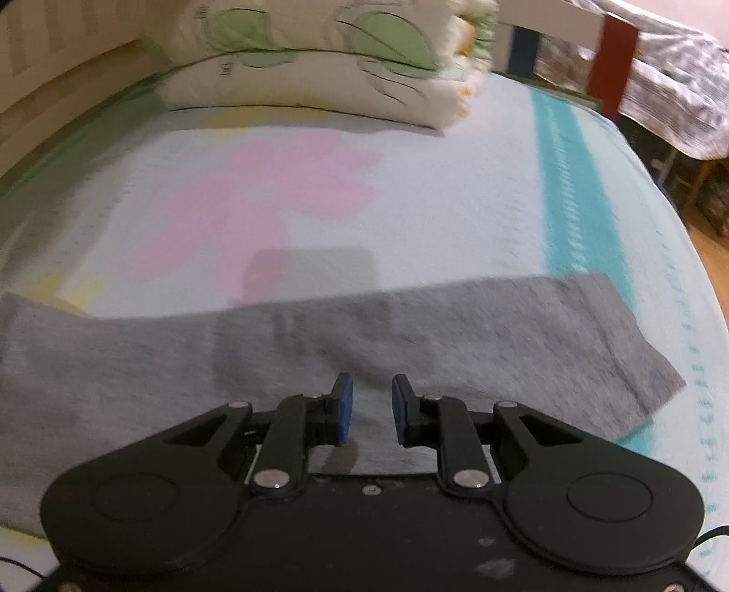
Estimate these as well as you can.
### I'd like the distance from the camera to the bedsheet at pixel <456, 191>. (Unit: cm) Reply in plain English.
In camera coordinates, the bedsheet at pixel <456, 191> has a depth of 33.1 cm.

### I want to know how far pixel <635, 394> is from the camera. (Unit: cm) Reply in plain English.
The distance from the camera to pixel <635, 394> is 17.9 cm.

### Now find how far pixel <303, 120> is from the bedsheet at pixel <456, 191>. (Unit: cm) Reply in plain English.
Between the bedsheet at pixel <456, 191> and pixel <303, 120>, the distance is 27.9 cm.

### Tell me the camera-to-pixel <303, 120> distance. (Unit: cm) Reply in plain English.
Pixel <303, 120> appears at a camera distance of 45.4 cm.

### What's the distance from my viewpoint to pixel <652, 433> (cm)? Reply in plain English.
The estimated depth of pixel <652, 433> from the camera is 17.1 cm.

